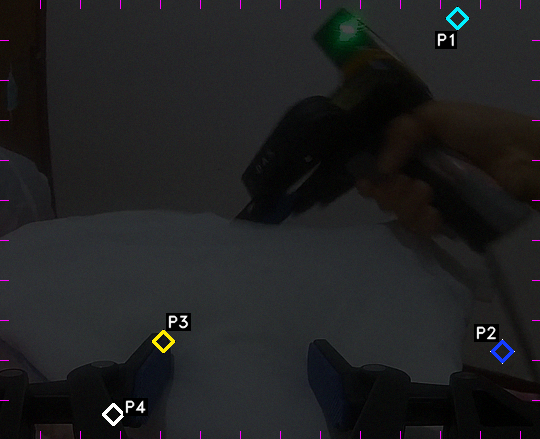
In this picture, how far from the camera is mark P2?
The picture puts mark P2 at a depth of 100.6 centimetres.
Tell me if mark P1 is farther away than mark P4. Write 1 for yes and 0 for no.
1
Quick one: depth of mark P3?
Looking through the camera, mark P3 is about 13.0 centimetres away.
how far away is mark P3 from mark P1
Mark P1 and mark P3 are 100.4 centimetres apart.
